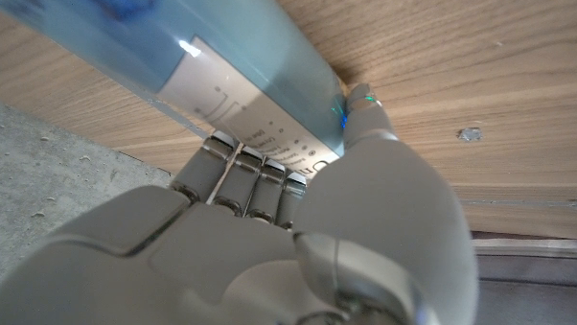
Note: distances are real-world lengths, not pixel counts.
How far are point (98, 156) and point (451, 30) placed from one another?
47.5cm

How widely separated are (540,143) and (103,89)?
0.401 metres

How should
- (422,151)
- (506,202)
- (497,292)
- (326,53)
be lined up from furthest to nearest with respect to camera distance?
(497,292) > (506,202) > (422,151) > (326,53)

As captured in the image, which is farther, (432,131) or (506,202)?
(506,202)

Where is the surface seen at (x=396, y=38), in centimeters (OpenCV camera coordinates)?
(6.0, -6.3, 11.8)

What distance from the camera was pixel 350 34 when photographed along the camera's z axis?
0.120m

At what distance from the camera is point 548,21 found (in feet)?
0.320

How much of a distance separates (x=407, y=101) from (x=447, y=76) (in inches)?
1.10

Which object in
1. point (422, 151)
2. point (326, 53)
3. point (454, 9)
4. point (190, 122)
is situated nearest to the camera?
point (454, 9)

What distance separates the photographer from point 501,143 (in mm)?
183

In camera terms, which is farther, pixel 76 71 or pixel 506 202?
pixel 506 202

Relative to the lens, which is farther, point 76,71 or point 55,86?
point 55,86

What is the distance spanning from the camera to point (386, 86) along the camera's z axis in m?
0.149

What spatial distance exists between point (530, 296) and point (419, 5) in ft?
2.098

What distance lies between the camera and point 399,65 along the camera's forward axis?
0.433 ft

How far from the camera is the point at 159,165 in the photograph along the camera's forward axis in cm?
42.3

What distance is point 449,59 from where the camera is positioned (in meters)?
0.123

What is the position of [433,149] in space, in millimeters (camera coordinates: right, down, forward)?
(146, -12, 209)

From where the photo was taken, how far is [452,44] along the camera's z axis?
11.5 centimetres

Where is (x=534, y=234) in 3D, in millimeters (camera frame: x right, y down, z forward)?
(537, 145, 444)

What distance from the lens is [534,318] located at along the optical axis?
407mm

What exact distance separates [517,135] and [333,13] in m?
0.184

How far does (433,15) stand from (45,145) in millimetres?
466
